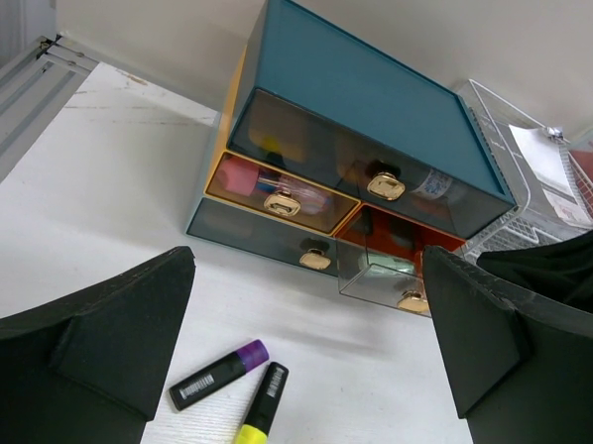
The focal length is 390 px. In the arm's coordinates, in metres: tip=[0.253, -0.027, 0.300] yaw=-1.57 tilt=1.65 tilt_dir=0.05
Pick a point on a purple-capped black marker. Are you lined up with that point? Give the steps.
Purple-capped black marker: pixel (205, 382)
Going straight down, the gripper lands at: (149, 439)
Error right in the image ≈ 0.036 m
Error up in the image ≈ 0.051 m
Image right, in the arm's axes = (cos(yaw), sin(yaw)) = (cos(-1.57), sin(-1.57)) = (0.001, -1.000)
Image up, in the arm's axes = (-sin(yaw), cos(yaw)) = (1.000, 0.001)
Move = error right · image right + error up · image up = 0.036 · (0.001, -1.000) + 0.051 · (1.000, 0.001) = (0.051, -0.036) m
Target = tip + move = (0.253, -0.027) + (0.051, -0.036) = (0.304, -0.063) m
Distance to move = √(0.051² + (-0.036)²) = 0.062 m
Lined up (within 0.02 m)? 0.062 ≥ 0.02, so no
